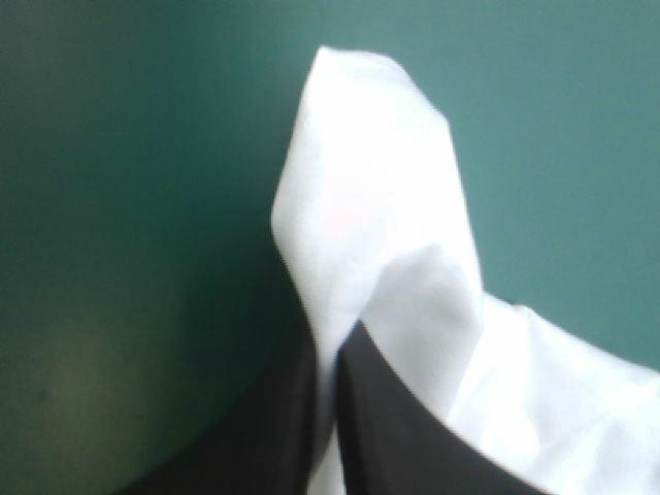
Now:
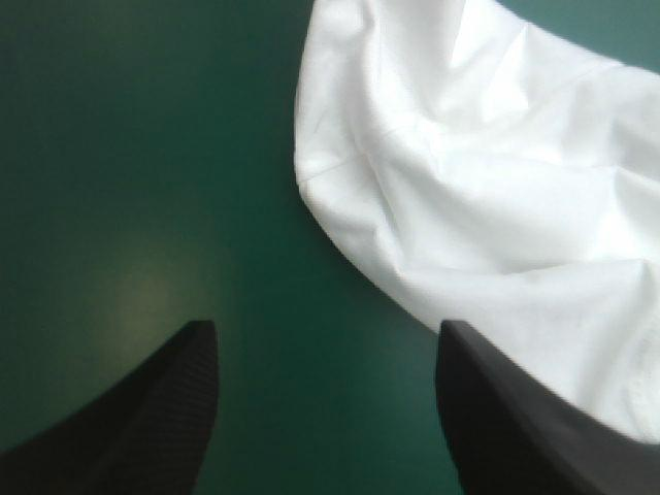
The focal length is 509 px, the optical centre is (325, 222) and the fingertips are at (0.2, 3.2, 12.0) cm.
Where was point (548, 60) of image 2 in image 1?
[565, 378]
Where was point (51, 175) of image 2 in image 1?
out of view
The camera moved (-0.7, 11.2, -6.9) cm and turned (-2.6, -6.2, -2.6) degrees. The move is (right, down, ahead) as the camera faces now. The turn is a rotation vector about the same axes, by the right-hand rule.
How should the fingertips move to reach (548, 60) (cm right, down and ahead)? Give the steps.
In image 1: (565, 378)
Lens distortion: small
Corrected for the turn = (565, 378) rotated by (2.6, 6.2, 2.6) degrees = (625, 374)
Shift in y = 374 − 60 = 314 px
Pixels from centre = 374 − 222 = 152 px
Depth = (focal length × move down − pixels from centre × move ahead) / shift = (509 × 11.2 − 152 × (-6.9)) / 314 = (5700.8 − (-1048.8)) / 314 = 6749.6 / 314 = 21.5 cm
Right of the camera = (x − centre x) × depth / focal length = (548 − 325) × 21.5 / 509 = 9.4 cm
Down from the camera = (y − centre y) × depth / focal length = (60 − 222) × 21.5 / 509 = -6.8 cm
From the fingertips = (right, down, depth) − fingertips = (9.4, -6.8, 21.5) − (0.2, 3.2, 12.0) = (9.2, -10.0, 9.5) cm
Between the fingers? no
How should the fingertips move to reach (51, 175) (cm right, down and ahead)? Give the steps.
In image 1: out of view, so can't triangulate
Depth by eye ≈ 24.2 cm
Right of the camera = (x − centre x) × depth / focal length = (51 − 325) × 24.2 / 509 = -13.0 cm
Down from the camera = (y − centre y) × depth / focal length = (175 − 222) × 24.2 / 509 = -2.2 cm
From the fingertips = (right, down, depth) − fingertips = (-13.0, -2.2, 24.2) − (0.2, 3.2, 12.0) = (-13.2, -5.4, 12.2) cm
Between the fingers? no
